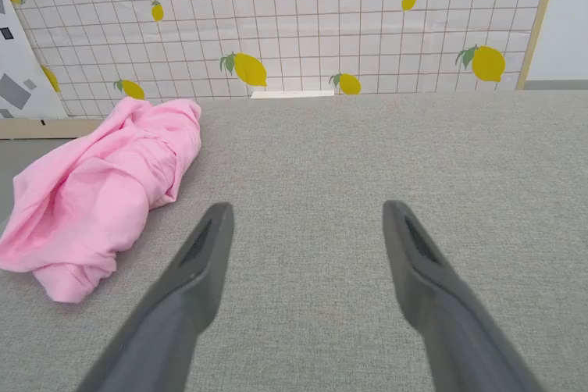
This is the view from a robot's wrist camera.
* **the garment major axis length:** 200 mm
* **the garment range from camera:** 290 mm
